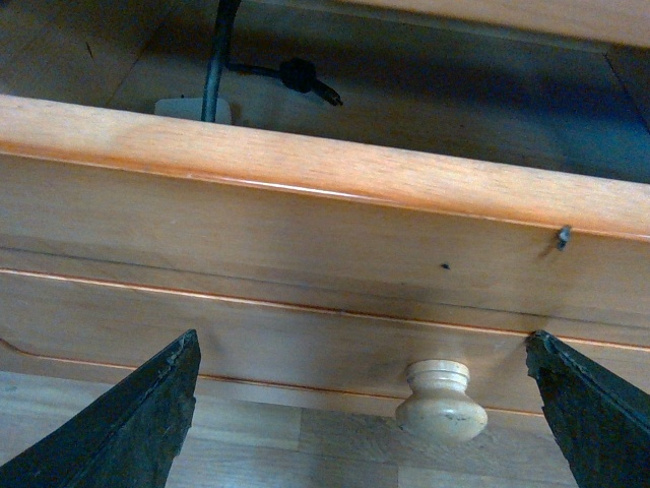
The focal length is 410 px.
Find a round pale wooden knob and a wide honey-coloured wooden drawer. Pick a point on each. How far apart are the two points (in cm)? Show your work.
Round pale wooden knob: pixel (442, 400), depth ≈ 9.8 cm
Wide honey-coloured wooden drawer: pixel (306, 203), depth ≈ 6.6 cm
Difference in the image plane ≈ 5.4 cm
Depth difference = 9.8 - 6.6 = 3.2 cm
Distance = sqrt(difference in the image plane^2 + depth difference^2) = sqrt(5.4^2 + 3.2^2) = 6.3 cm
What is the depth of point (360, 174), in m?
0.067
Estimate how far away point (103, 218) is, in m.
0.075
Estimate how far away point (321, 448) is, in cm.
41.1
